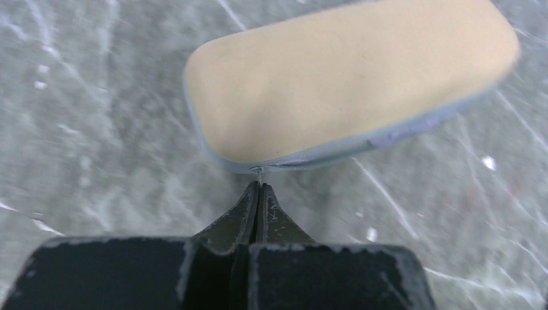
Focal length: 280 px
depth of pixel (514, 285)
(Unit: m) Answer in JSON. Answer: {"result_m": 0.190}
how far is it pixel (514, 285) to pixel (68, 106)
(Unit: m) Answer in JSON. Answer: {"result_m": 0.316}
What's the as-the-crow-flies distance from pixel (318, 225) to pixel (132, 54), in m? Answer in JSON. Answer: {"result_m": 0.163}
Estimate the camera's range to pixel (284, 203). (Unit: m) Answer in JSON. Answer: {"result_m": 0.177}
Judge whether pixel (403, 181) lies more than 0.092 m away from the camera. Answer in JSON. Answer: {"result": true}
Which has the larger depth value, pixel (132, 54) or pixel (442, 20)? Answer in JSON. Answer: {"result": "pixel (132, 54)"}
Estimate, in the real 3D scene, the distance from pixel (403, 181) to pixel (284, 203). (Unit: m) Answer in JSON. Answer: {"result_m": 0.084}
